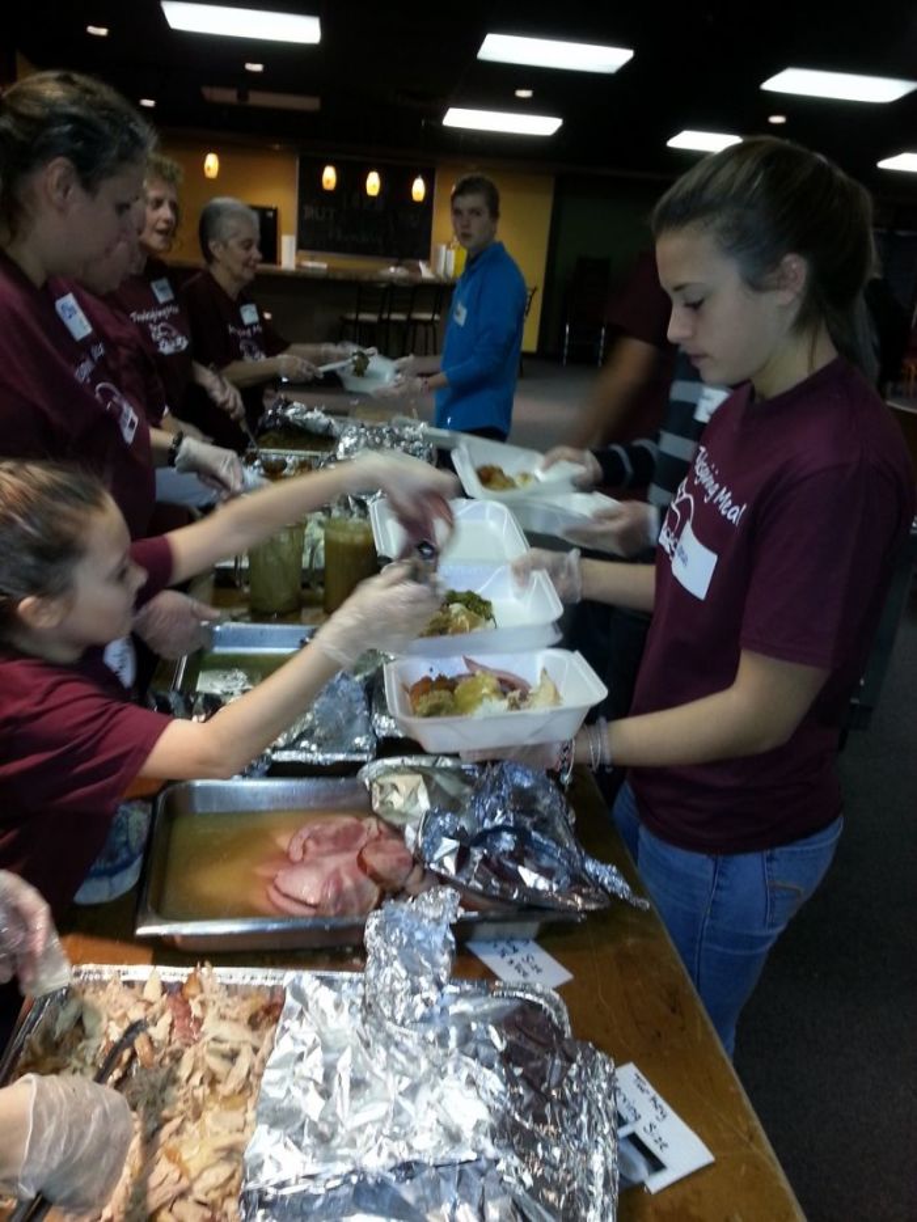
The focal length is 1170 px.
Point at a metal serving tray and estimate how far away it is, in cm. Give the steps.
Pixel: (280, 922)
Edge pixels: (147, 851), (575, 922)
Size in pixels = sqrt((575 - 147)^2 + (922 - 851)^2) = 434 px
Actual size: about 46.6 cm
Distance from the camera = focal length * actual size / size in pixels = 1170 * 46.6 / 434 = 125.6 cm
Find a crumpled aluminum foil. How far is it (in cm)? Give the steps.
Pixel: (518, 846)
Edge pixels: (429, 810), (646, 901)
Size in pixels = sqrt((646 - 429)^2 + (901 - 810)^2) = 235 px
Actual size: about 26.4 cm
Distance from the camera = focal length * actual size / size in pixels = 1170 * 26.4 / 235 = 131.4 cm
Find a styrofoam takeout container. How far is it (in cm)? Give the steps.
Pixel: (498, 724)
Edge pixels: (391, 709), (605, 693)
Size in pixels = sqrt((605 - 391)^2 + (709 - 693)^2) = 215 px
Actual size: about 25.2 cm
Distance from the camera = focal length * actual size / size in pixels = 1170 * 25.2 / 215 = 137.1 cm
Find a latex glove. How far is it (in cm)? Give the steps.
Pixel: (379, 616)
Edge pixels: (320, 648), (434, 584)
Size in pixels = sqrt((434 - 320)^2 + (648 - 584)^2) = 131 px
Actual size: about 14.5 cm
Distance from the camera = focal length * actual size / size in pixels = 1170 * 14.5 / 131 = 129.5 cm
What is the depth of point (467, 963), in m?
1.232
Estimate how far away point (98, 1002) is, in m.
1.127
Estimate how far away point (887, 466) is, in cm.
120.8
